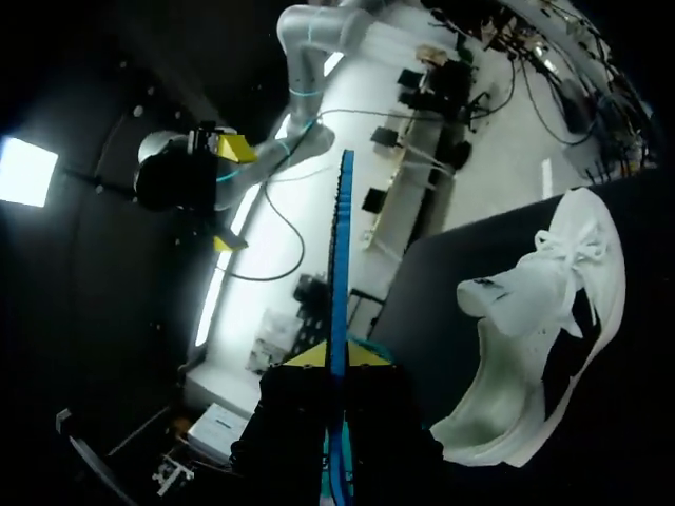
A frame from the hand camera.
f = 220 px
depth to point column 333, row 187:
317cm
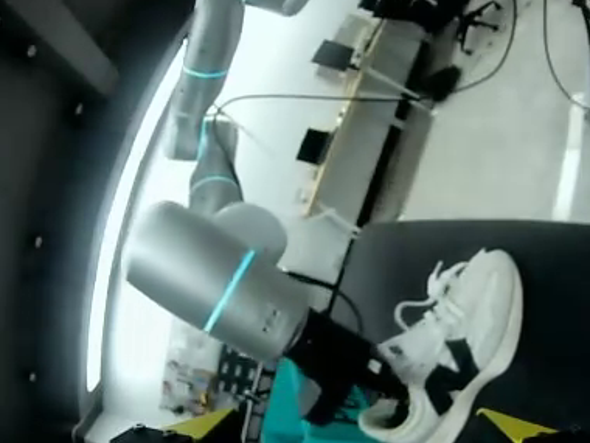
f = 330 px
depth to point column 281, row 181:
326cm
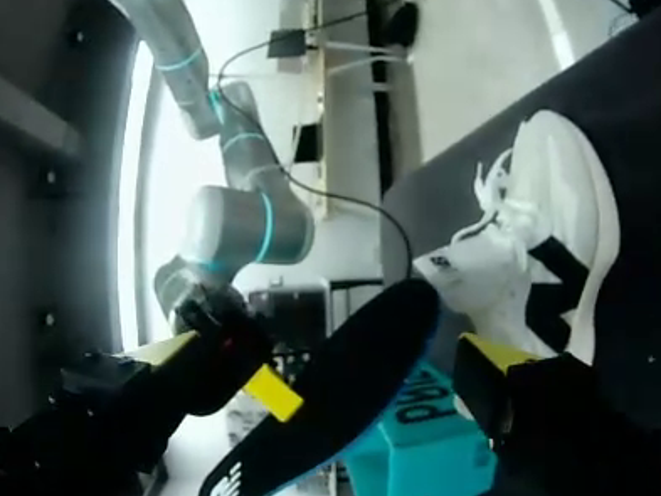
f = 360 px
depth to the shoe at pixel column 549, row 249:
25cm
